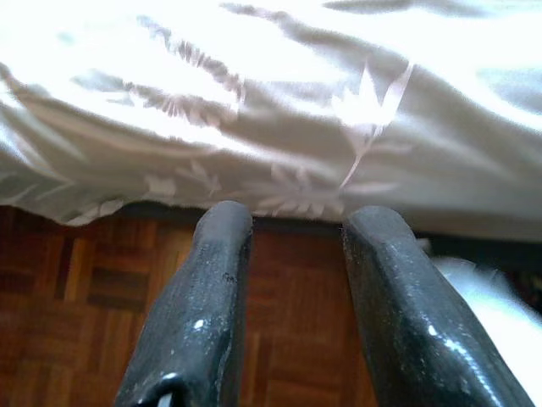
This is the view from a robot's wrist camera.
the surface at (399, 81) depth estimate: 20.2 cm
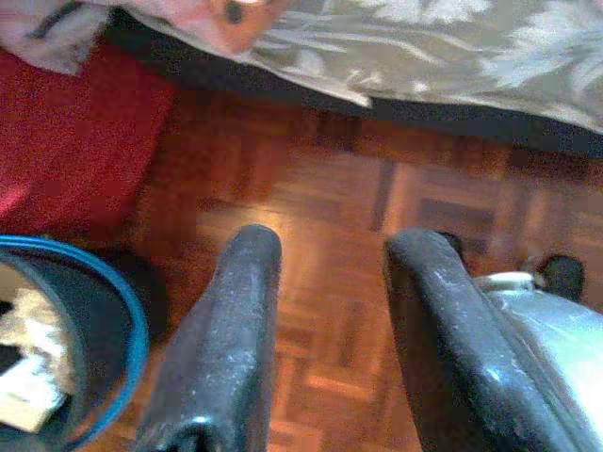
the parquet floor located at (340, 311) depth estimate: 67.9 cm
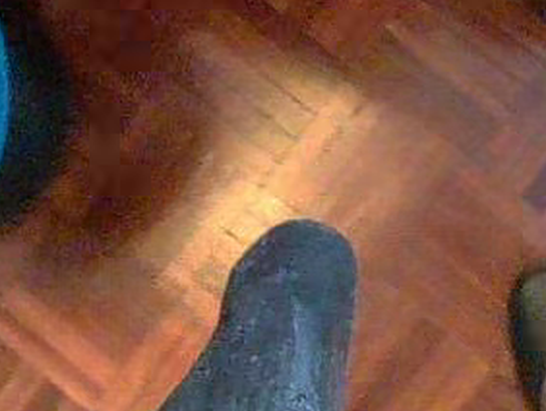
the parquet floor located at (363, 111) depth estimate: 64.4 cm
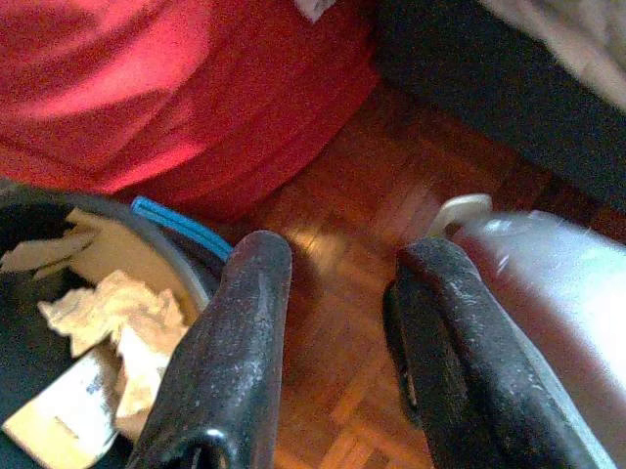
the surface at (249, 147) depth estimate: 39.2 cm
